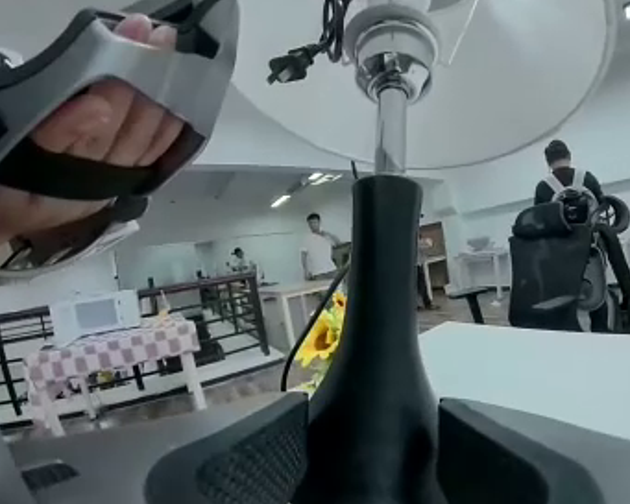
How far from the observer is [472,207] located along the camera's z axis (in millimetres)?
3898

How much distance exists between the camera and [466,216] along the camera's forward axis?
4.039 metres

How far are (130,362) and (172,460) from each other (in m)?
1.853

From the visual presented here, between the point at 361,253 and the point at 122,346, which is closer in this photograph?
the point at 361,253

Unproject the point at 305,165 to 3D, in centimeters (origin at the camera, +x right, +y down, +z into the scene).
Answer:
(-13.4, -109.6, 350.5)

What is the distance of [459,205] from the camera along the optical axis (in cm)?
410.2

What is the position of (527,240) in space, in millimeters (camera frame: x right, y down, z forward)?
(1113, -71, 1210)

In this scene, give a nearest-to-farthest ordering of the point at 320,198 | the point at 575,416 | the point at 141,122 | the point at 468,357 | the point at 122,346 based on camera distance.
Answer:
the point at 141,122, the point at 575,416, the point at 468,357, the point at 122,346, the point at 320,198

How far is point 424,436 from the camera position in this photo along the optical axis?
0.284ft

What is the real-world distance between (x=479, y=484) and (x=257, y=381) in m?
2.671

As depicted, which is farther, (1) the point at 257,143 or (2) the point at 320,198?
(2) the point at 320,198

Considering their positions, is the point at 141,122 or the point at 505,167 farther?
the point at 505,167

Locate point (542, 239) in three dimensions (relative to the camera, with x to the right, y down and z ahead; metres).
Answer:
(1.131, -0.079, 1.117)

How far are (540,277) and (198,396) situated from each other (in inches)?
85.48

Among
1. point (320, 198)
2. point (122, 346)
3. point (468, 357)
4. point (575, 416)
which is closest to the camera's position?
point (575, 416)

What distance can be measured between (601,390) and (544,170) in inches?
151.97

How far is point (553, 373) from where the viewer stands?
34.9 centimetres

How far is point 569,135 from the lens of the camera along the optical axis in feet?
8.006

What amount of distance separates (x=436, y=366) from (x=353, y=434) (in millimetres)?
516

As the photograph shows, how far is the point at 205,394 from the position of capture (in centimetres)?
229.8

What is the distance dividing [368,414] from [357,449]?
0.047ft

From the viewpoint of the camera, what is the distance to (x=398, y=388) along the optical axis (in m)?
0.091

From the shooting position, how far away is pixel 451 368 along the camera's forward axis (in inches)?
19.30
